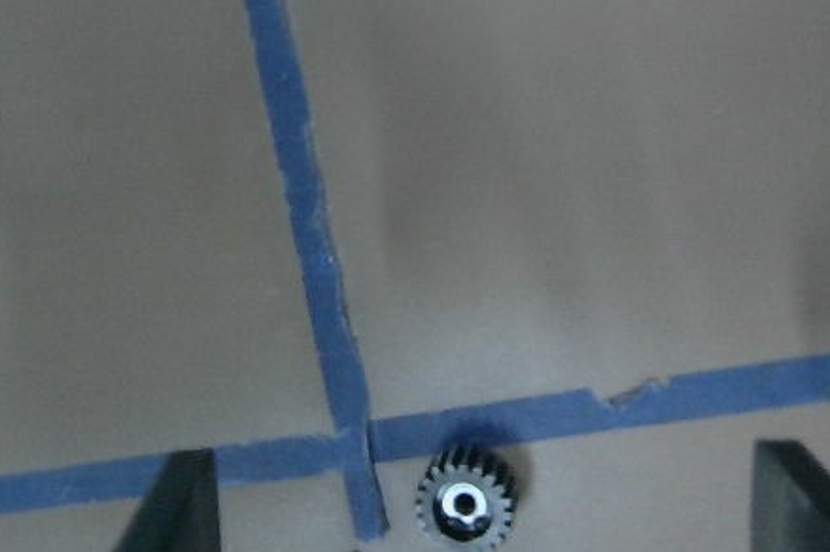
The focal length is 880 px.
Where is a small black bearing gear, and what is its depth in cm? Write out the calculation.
Pixel: (467, 488)
Edges: (446, 544), (491, 454)
Apparent size = √((491 − 446)² + (544 − 454)²) = 101 px
Physical size ≈ 2.7 cm
Distance from the camera = focal length × physical size / apparent size = 880 × 2.7 / 101 = 23.5 cm
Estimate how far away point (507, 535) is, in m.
0.221
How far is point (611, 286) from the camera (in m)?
0.211
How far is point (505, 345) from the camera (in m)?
0.216
